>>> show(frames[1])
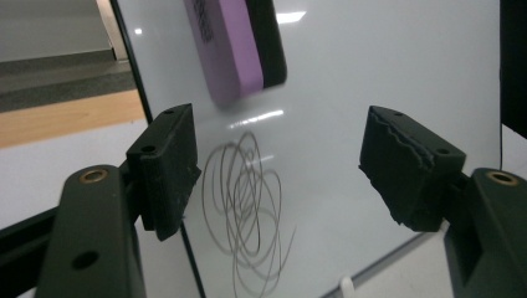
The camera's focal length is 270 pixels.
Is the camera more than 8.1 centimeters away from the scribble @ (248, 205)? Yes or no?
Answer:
Yes.
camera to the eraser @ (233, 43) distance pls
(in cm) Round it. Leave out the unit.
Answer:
12
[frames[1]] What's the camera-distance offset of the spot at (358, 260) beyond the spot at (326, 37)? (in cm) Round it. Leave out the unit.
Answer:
4
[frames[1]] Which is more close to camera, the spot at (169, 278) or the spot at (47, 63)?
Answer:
spot at (169, 278)
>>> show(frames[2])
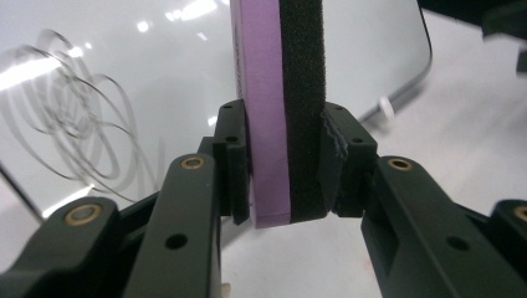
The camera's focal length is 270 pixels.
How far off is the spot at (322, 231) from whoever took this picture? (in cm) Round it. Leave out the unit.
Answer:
22
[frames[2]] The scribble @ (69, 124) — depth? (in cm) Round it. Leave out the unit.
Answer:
16
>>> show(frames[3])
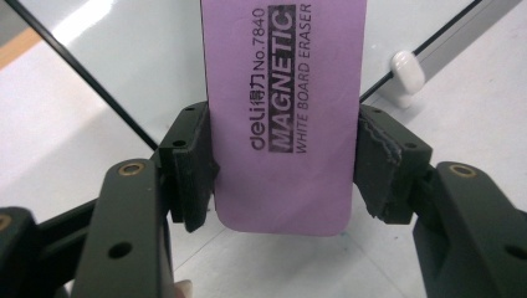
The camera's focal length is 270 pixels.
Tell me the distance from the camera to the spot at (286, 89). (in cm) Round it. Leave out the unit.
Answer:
10
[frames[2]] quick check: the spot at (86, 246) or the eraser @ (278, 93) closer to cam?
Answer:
spot at (86, 246)
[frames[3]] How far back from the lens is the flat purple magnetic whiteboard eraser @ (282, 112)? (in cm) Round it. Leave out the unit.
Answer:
10
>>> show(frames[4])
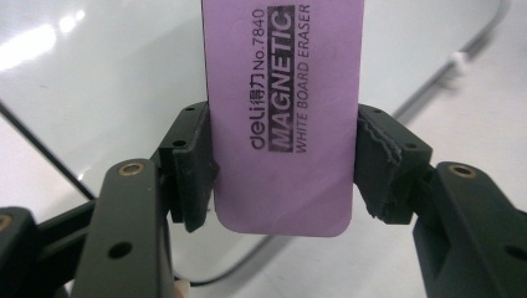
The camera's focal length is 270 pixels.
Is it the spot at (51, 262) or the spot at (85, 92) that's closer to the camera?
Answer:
spot at (51, 262)
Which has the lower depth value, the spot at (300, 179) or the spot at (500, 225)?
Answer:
spot at (500, 225)
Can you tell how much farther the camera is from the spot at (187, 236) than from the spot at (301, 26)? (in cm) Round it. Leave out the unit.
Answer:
6
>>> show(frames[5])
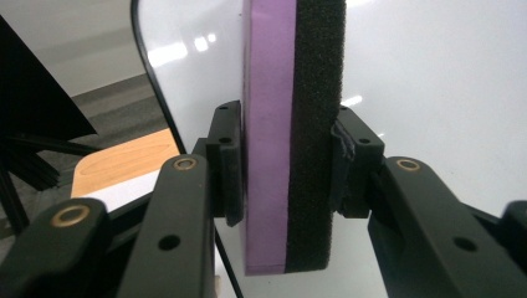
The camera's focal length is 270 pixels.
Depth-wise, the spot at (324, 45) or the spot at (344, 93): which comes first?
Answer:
spot at (324, 45)
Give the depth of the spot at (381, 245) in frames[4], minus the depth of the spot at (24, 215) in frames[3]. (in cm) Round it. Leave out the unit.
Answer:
13
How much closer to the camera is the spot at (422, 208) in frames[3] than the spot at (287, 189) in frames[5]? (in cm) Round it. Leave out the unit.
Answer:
2
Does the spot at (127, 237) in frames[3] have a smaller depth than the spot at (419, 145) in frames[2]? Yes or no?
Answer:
Yes.
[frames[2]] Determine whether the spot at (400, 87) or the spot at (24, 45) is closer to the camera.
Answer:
spot at (24, 45)
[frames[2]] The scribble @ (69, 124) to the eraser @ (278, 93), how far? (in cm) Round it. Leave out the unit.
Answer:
13
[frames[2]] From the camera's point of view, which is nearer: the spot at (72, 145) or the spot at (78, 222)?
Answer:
spot at (78, 222)
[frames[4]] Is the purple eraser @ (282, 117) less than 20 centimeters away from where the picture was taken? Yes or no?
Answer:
Yes.
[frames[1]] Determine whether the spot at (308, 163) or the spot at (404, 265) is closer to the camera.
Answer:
spot at (308, 163)
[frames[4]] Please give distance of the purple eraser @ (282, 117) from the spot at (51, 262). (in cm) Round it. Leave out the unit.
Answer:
8
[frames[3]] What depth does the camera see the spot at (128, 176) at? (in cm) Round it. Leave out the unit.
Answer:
7
